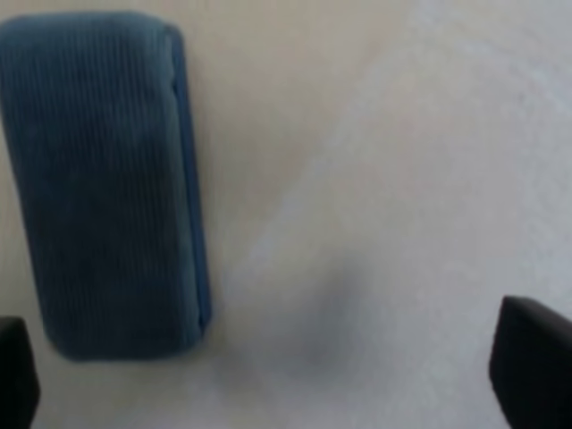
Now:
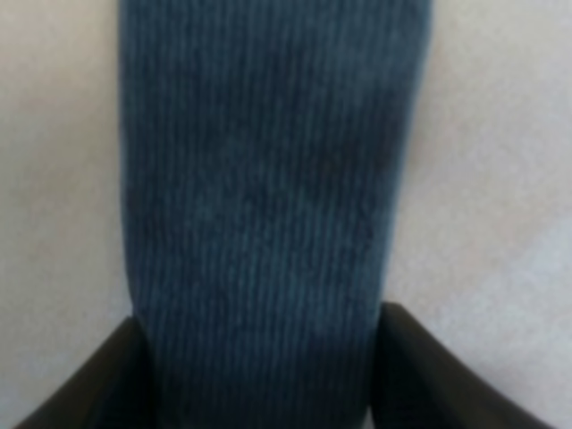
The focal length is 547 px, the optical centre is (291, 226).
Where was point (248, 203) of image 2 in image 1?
[84, 205]
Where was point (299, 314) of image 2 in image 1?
[129, 262]
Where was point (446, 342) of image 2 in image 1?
[248, 266]
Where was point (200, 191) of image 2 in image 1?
[56, 204]
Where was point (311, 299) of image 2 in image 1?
[133, 253]
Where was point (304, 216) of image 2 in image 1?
[117, 206]
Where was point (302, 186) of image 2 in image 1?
[112, 190]
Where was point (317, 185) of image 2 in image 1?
[120, 187]
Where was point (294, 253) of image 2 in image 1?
[117, 228]
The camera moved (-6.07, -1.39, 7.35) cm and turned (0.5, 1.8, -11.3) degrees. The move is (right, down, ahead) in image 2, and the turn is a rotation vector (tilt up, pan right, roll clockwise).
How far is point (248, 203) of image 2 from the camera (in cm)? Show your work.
Same point in image 1: (84, 205)
Lens distortion: small
With the camera's turn undone = (84, 205) rotated by (-0.5, -1.8, 11.3) degrees = (72, 167)
Shift in x = 72 - 248 = -176 px
Pixels from centre = 72 - 291 = -219 px
Depth = (focal length × move right - pixels from centre × move ahead) / shift = (547 × (-6.07) - (-219) × 7.35) / (-176) = (-3320.29 - (-1609.65)) / (-176) = -1710.64 / (-176) = 9.7 cm
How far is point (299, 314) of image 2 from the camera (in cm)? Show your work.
Same point in image 1: (129, 262)
Lens distortion: small
With the camera's turn undone = (129, 262) rotated by (-0.5, -1.8, 11.3) degrees = (106, 233)
Shift in x = 106 - 299 = -193 px
Pixels from centre = 106 - 291 = -185 px
Depth = (focal length × move right - pixels from centre × move ahead) / shift = (547 × (-6.07) - (-185) × 7.35) / (-193) = (-3320.29 - (-1359.75)) / (-193) = -1960.54 / (-193) = 10.2 cm
